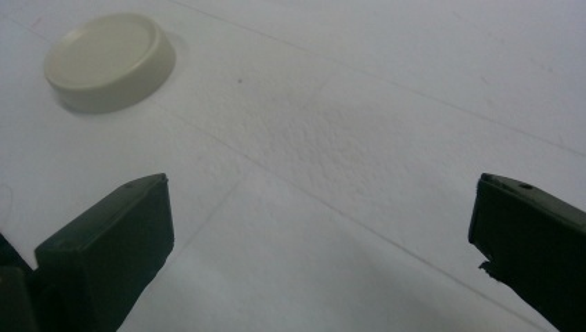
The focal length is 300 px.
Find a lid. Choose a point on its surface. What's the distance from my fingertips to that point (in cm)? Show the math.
Where the fingertips would meet: pixel (316, 183), depth: about 11.2 cm
Lid: pixel (108, 62), depth: about 19.9 cm
Ahead = object depth - fingertip depth = 19.9 - 11.2 = 8.7 cm
Right of the fingertips: about -13.2 cm
Down from the fingertips: about -7.5 cm
Distance = sqrt(ahead^2 + right^2 + down^2) = sqrt(8.7^2 + (-13.2)^2 + (-7.5)^2) = 17.5 cm
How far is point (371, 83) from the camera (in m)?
0.19
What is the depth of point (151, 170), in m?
0.17
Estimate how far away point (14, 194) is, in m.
0.17
